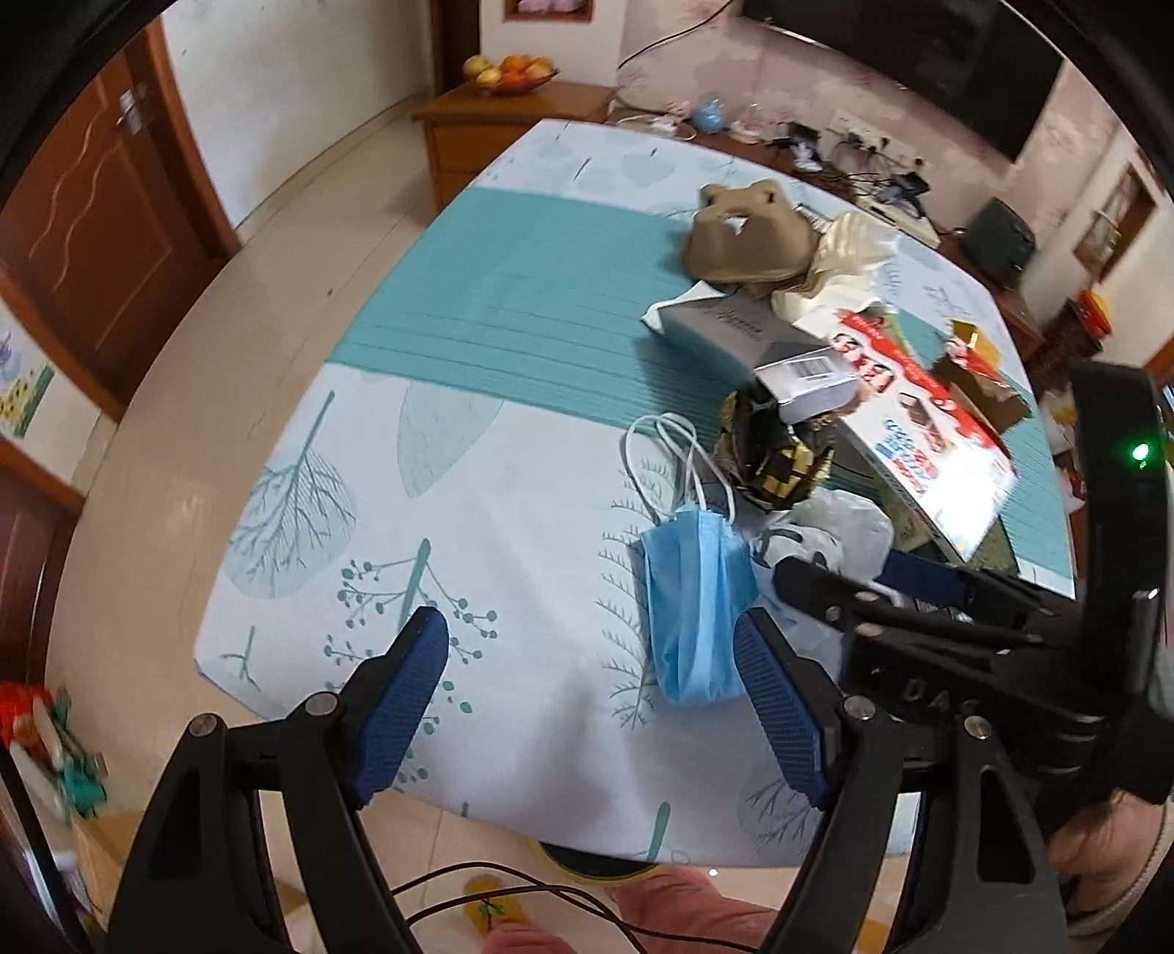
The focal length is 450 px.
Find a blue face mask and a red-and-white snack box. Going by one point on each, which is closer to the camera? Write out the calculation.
Blue face mask: at (698, 602), depth ≈ 17.4 cm
Red-and-white snack box: at (925, 412), depth ≈ 21.1 cm
Compare the depths: 17.4 < 21.1
Answer: blue face mask
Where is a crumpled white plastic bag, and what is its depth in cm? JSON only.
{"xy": [837, 529], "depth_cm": 17.2}
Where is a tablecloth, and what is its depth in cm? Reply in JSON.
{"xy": [441, 514], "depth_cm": 21.6}
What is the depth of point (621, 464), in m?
0.234
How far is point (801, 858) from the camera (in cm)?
15.7
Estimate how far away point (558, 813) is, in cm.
16.6
